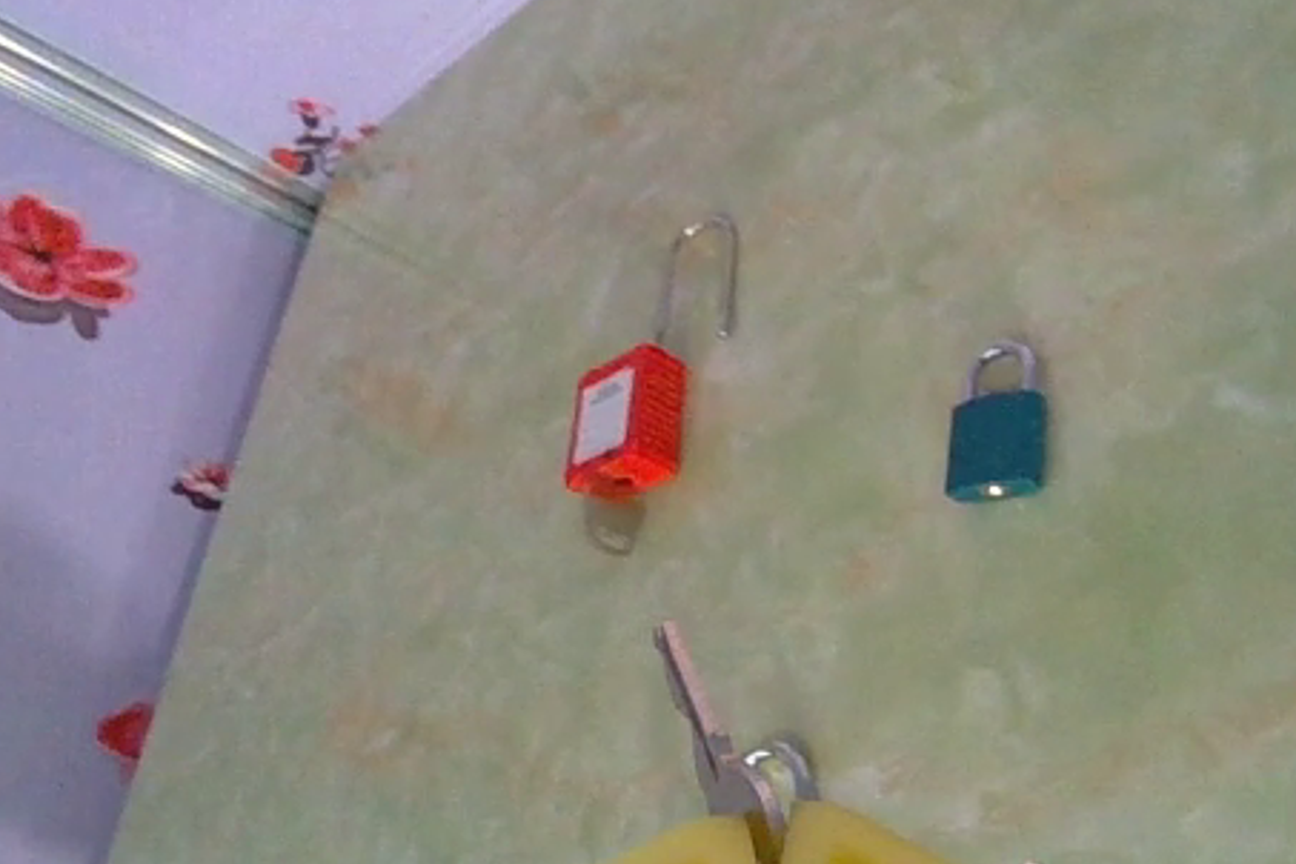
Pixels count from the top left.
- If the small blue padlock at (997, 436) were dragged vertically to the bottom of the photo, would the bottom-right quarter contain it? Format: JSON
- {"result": "yes"}
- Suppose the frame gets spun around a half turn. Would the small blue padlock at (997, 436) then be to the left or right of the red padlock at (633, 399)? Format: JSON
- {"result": "left"}
